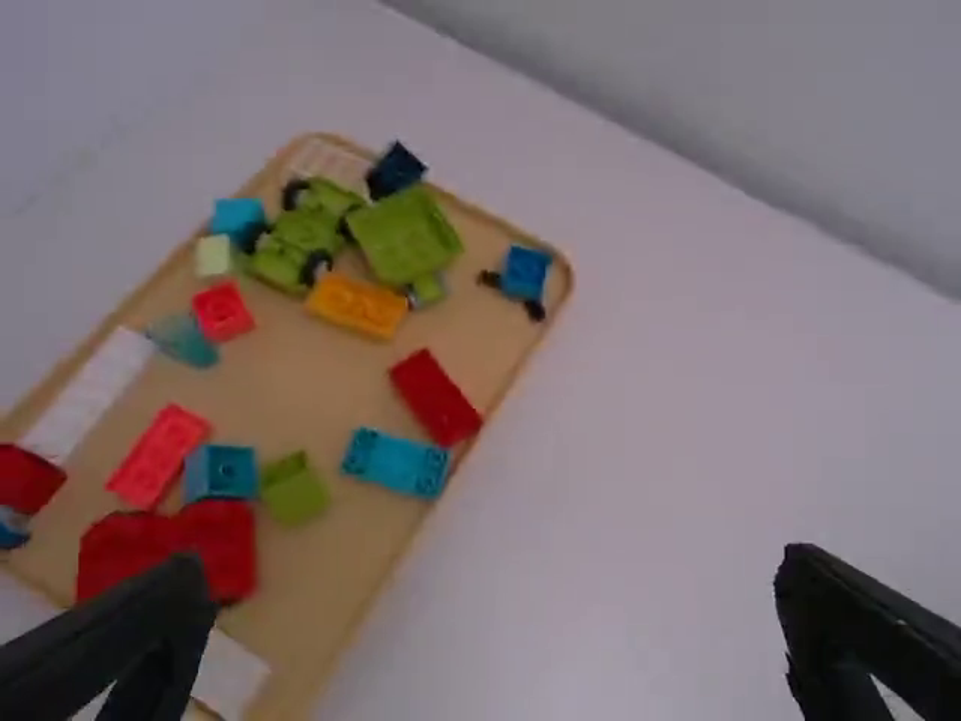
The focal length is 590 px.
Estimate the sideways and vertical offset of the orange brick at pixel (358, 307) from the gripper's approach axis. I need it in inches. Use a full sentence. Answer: In the gripper's frame, pointing the fingers straight at the orange brick at pixel (358, 307) calls for a shift of 3.8in to the left and 2.9in down.
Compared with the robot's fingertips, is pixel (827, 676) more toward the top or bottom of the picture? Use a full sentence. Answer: Pixel (827, 676) is closer to the bottom edge than the robot's fingertips.
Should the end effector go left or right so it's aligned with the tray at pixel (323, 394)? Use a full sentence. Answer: The tray at pixel (323, 394) lies to the gripper's left.
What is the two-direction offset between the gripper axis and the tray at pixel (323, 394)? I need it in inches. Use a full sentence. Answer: In the gripper's own frame, pointing the fingers straight at the tray at pixel (323, 394) calls for a shift of 4.6in to the left and 4.8in down.
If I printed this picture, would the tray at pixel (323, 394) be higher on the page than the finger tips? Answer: Yes.
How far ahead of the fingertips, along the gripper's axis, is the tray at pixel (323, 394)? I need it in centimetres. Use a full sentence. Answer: The gripper's remaining advance to be level with the tray at pixel (323, 394) is 28.5cm.
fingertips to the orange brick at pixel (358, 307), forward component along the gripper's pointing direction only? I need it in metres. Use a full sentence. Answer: The orange brick at pixel (358, 307) lies ahead of the gripper tips, along the gripper axis, by 0.321m.
